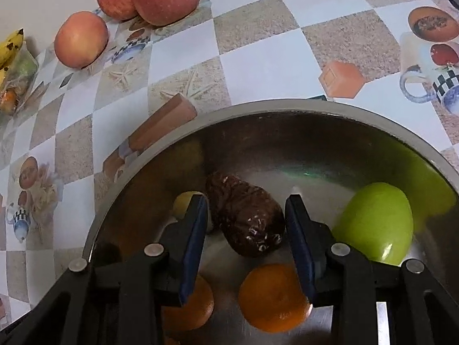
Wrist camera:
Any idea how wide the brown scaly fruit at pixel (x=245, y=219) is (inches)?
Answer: My estimate is 1.1 in.
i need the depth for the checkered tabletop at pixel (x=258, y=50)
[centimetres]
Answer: About 18.0 cm from the camera.
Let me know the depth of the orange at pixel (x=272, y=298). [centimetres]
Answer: I'd say 9.4 cm.
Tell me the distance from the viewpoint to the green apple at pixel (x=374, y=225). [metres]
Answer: About 0.091 m.
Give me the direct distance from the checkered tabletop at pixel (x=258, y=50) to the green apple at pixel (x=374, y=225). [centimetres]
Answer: Roughly 14.1 cm in a straight line.
